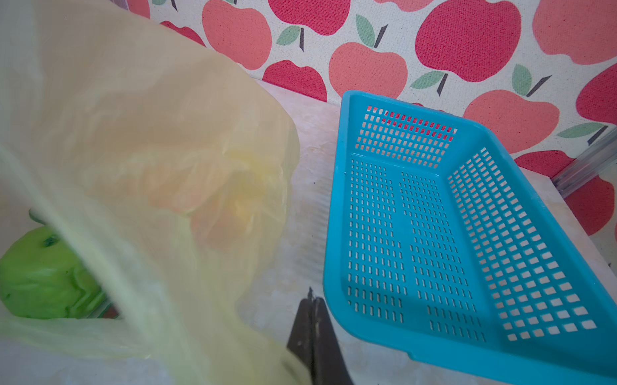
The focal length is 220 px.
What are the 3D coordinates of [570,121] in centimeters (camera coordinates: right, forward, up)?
(56.6, 46.8, 14.3)

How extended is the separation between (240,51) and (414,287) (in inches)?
24.59

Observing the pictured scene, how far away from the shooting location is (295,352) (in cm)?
6.7

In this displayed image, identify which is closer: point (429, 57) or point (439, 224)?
point (439, 224)

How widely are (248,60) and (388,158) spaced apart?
439mm

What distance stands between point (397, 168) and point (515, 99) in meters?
0.32

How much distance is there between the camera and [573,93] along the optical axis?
438 millimetres

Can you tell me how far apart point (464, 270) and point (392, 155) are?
0.690 feet

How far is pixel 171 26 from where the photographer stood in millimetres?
581

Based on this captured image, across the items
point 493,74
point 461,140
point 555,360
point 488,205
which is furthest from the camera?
point 493,74

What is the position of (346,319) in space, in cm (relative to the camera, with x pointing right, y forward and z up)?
(2.6, 15.3, -8.0)

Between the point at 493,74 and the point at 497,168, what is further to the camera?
the point at 493,74

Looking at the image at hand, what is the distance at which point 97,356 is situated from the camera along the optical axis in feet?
0.65

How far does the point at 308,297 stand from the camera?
262mm

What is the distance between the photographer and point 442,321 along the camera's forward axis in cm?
26.7

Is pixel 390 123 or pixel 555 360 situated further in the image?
pixel 390 123

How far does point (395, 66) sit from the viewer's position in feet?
1.64

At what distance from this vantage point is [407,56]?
48.0cm

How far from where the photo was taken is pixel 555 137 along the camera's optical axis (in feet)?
1.62

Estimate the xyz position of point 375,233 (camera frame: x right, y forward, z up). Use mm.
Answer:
(99, 330, -55)

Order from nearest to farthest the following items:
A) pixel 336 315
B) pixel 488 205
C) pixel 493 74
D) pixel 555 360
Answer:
pixel 336 315, pixel 555 360, pixel 488 205, pixel 493 74

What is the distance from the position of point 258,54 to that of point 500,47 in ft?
1.75
